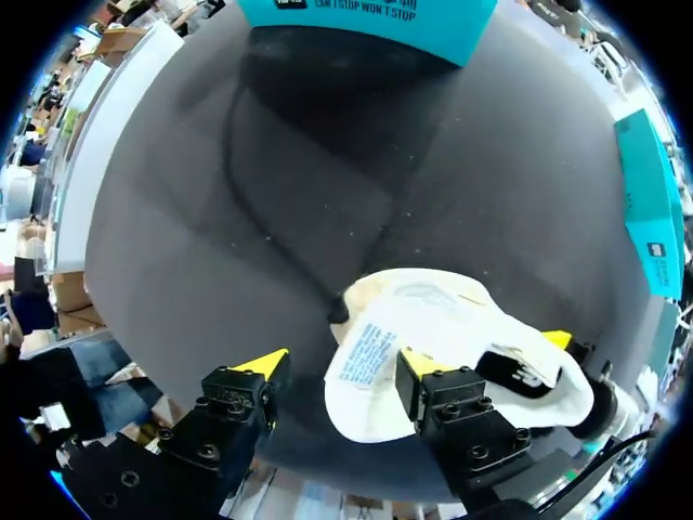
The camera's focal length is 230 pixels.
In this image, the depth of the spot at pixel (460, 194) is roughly 0.20 m.
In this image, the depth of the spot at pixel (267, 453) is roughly 0.24 m.
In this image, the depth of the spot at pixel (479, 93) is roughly 0.19 m.
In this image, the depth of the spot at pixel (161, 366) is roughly 0.25 m.
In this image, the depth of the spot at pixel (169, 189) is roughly 0.23 m.
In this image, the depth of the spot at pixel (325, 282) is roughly 0.22 m.
